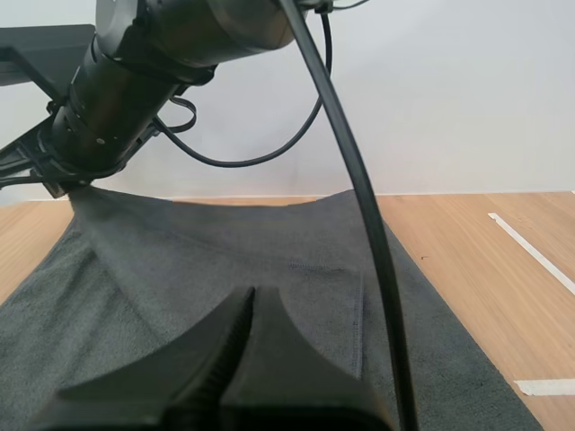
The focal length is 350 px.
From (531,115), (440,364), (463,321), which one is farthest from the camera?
(531,115)

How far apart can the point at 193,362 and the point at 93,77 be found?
221mm

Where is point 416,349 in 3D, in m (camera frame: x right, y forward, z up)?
(0.094, 0.267, -0.105)

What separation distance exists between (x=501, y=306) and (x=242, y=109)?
1.154ft

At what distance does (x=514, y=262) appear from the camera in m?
0.370

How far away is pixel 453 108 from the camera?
1.460ft

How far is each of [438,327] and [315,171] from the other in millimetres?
262

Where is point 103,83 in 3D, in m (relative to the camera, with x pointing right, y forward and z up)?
(-0.121, 0.220, 0.083)

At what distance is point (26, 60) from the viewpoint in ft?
0.791

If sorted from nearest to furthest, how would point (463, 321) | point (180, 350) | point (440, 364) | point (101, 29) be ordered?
point (180, 350)
point (101, 29)
point (440, 364)
point (463, 321)

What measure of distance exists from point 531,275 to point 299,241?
240 millimetres

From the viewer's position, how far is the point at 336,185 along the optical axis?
49.4 centimetres

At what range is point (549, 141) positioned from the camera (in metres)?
0.476

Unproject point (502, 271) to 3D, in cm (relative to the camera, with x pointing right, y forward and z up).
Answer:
(21.5, 35.7, -6.0)

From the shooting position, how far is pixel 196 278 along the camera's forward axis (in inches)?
13.15

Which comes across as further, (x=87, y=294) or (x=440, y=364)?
(x=87, y=294)

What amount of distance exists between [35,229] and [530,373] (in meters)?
0.519

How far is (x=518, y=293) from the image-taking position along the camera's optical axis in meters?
0.329

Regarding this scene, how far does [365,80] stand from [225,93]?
170 mm

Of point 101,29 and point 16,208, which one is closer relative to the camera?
point 101,29

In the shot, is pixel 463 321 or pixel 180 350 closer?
pixel 180 350

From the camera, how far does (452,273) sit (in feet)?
1.161

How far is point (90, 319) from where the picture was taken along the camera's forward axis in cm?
29.2
